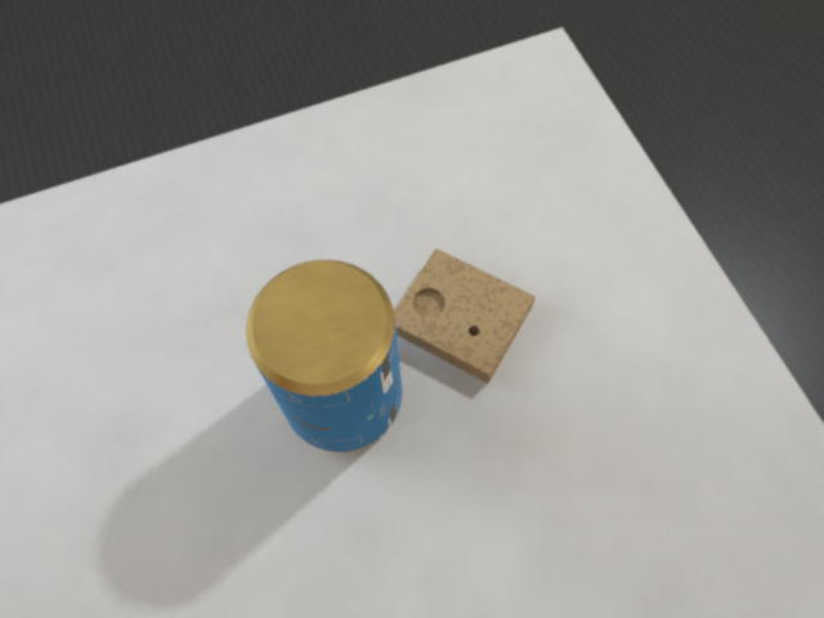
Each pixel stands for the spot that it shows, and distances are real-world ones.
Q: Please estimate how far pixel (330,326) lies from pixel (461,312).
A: about 12.9 cm
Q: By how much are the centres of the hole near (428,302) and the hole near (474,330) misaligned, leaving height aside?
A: about 3.4 cm
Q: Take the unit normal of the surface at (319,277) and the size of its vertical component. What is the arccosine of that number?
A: about 0°
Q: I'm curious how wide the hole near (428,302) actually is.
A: about 2.1 cm
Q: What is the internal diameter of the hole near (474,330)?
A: about 0.7 cm
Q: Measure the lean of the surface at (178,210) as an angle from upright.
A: about 90°
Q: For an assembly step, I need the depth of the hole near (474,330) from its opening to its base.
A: about 0.8 cm
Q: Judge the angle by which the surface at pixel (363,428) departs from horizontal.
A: about 90°
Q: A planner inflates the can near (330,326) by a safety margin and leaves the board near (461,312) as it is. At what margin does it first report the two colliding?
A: about 1.5 cm
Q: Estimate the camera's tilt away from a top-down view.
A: about 26°
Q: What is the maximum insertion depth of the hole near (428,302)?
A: about 0.4 cm
